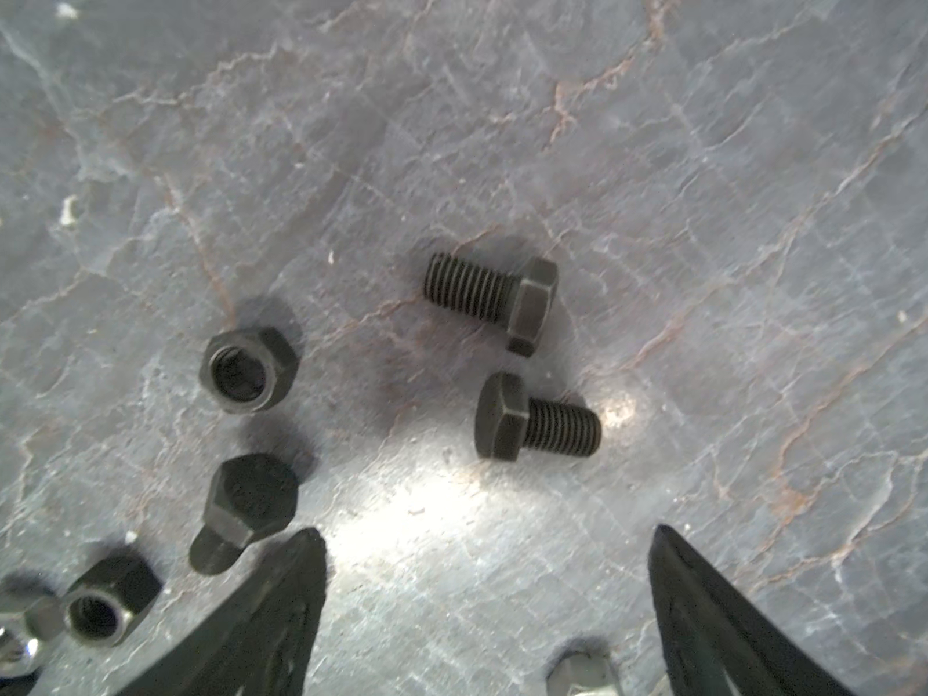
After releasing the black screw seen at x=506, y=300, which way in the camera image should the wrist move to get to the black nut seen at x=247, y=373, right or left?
left

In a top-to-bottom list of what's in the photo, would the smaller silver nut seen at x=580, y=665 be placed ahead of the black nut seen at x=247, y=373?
no

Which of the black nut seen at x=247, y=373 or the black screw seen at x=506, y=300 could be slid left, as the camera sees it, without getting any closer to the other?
the black nut

